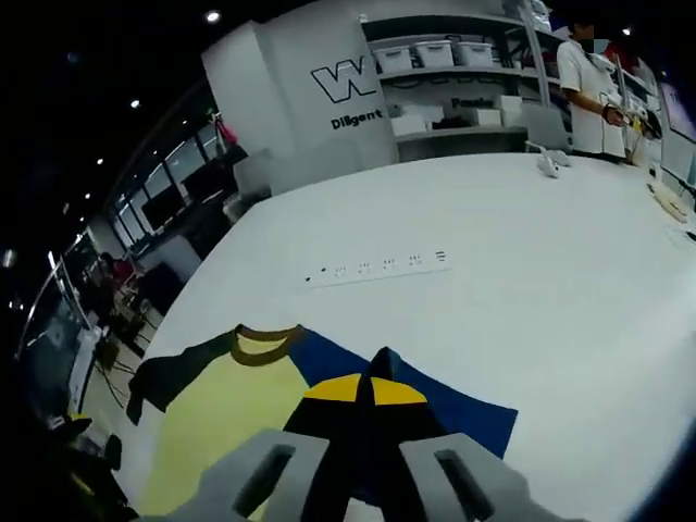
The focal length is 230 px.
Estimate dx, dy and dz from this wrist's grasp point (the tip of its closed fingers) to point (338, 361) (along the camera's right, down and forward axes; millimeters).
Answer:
(-37, 50, 129)

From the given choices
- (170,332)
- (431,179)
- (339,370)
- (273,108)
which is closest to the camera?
(339,370)

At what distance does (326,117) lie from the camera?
79.09 inches

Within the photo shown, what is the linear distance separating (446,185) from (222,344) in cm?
63.1

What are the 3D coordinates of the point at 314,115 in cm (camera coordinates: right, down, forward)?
(-48.9, -166.2, 198.5)

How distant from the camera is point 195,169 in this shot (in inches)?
106.40

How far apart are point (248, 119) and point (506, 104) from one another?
2.483 meters

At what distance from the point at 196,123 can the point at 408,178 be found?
3.678m

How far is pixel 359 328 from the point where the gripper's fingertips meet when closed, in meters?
0.167

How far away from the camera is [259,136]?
190.7cm

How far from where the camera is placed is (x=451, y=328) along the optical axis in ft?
0.831

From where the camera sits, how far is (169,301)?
1730 mm

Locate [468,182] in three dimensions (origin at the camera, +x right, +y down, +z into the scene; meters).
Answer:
(0.292, -0.246, 0.542)

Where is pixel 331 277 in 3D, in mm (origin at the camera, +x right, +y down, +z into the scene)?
(-51, 9, 389)

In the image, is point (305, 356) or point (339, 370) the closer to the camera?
point (339, 370)

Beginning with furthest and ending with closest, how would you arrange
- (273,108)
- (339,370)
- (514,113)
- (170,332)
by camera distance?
(273,108) → (514,113) → (170,332) → (339,370)

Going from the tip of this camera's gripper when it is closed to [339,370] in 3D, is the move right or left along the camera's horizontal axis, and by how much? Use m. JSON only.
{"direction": "left", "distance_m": 0.036}

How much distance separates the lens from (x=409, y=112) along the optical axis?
1.639m

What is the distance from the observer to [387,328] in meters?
0.281

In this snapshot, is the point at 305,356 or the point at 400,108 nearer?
the point at 305,356

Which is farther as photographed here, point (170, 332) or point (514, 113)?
point (514, 113)

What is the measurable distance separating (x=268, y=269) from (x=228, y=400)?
0.296 m

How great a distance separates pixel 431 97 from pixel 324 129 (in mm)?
1188

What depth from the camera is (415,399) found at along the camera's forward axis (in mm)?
82

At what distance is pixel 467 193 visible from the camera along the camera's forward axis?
496 mm

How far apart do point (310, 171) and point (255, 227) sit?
40.9cm

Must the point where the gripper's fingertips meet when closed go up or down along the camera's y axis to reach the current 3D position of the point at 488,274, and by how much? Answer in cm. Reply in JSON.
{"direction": "up", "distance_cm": 5.2}
